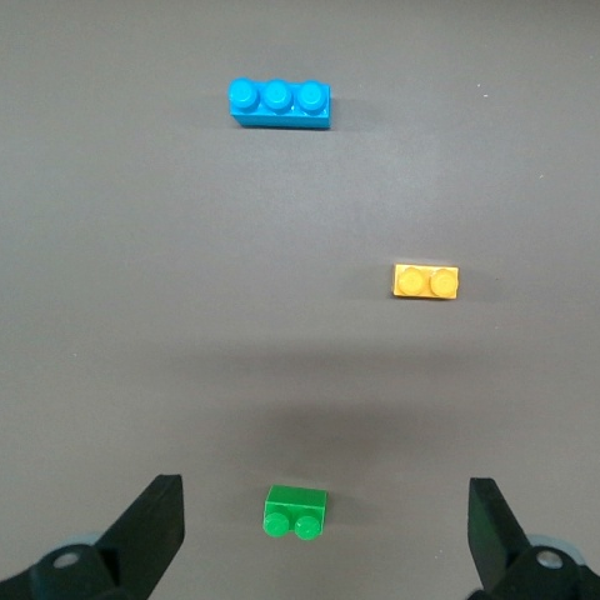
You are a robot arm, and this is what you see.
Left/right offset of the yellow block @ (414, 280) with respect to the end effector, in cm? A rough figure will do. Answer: right by 6
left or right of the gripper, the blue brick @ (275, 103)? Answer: left
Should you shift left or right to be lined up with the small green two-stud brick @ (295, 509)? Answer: left
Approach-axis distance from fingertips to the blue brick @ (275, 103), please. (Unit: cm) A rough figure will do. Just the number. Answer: 31
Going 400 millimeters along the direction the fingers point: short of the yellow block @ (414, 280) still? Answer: No.
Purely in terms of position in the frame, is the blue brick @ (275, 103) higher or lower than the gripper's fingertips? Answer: Higher.
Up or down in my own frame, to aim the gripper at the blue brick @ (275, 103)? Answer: up
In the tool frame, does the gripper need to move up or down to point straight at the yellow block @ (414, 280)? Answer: up
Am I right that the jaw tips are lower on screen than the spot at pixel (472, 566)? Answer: No.
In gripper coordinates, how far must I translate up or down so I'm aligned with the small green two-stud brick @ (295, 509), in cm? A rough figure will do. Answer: down by 18
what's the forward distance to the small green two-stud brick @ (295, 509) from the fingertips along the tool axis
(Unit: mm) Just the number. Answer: 322
